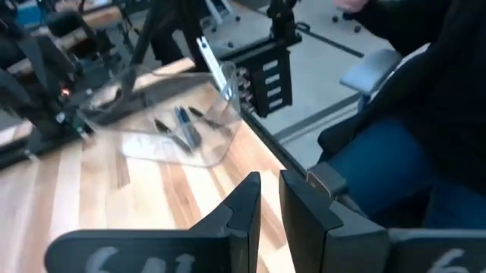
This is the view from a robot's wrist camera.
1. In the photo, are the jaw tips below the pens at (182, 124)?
yes
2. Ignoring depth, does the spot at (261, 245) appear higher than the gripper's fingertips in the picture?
no
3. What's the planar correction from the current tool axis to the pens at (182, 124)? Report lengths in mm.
135 millimeters left; 84 millimeters down
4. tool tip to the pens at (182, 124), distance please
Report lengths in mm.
402 millimeters
